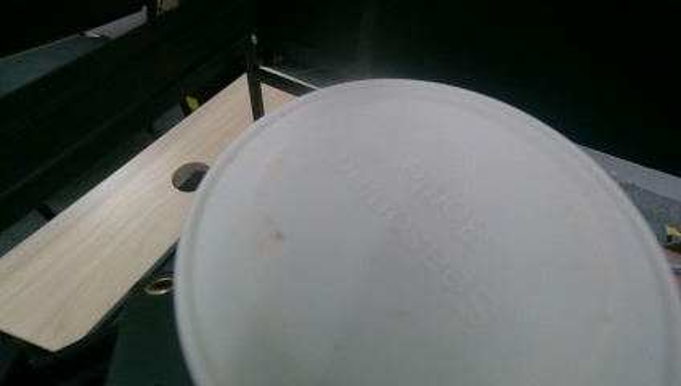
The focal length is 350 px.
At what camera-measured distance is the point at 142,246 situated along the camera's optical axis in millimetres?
376

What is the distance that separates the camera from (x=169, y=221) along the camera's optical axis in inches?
15.69

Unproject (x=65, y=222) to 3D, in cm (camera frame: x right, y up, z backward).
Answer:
(-30.9, -3.4, -38.9)

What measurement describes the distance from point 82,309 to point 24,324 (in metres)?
0.048

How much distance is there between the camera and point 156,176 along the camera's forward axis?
43.8 centimetres

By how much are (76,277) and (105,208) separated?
85 millimetres

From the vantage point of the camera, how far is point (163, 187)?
16.86 inches

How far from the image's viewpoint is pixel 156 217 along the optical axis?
40.0 cm

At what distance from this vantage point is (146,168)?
17.52 inches

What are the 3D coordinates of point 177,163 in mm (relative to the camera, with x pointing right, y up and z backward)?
(-211, 38, -454)

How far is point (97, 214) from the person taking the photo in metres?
0.396

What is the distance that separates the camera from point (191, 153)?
0.466 meters

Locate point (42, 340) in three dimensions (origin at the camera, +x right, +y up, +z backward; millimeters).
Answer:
(-270, -135, -315)

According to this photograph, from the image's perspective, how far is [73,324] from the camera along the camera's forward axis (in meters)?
0.325
